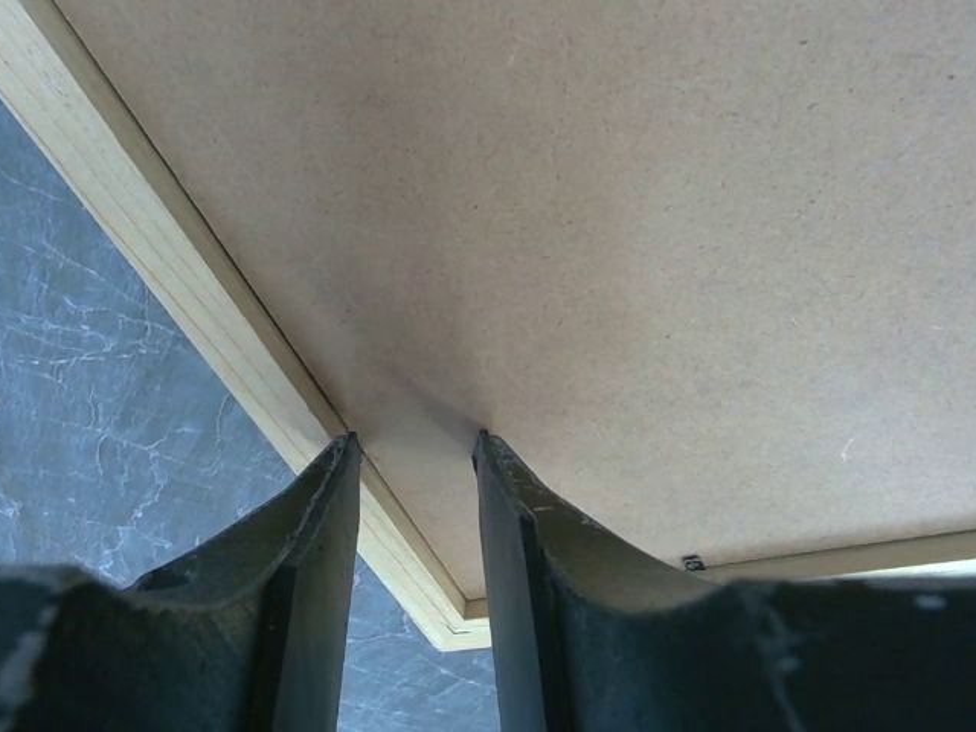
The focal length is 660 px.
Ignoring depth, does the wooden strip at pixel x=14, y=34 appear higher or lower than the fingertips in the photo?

higher

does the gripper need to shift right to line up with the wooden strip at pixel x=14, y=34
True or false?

false

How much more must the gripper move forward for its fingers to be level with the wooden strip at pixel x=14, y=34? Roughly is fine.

3 cm

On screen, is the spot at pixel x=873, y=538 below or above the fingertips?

below

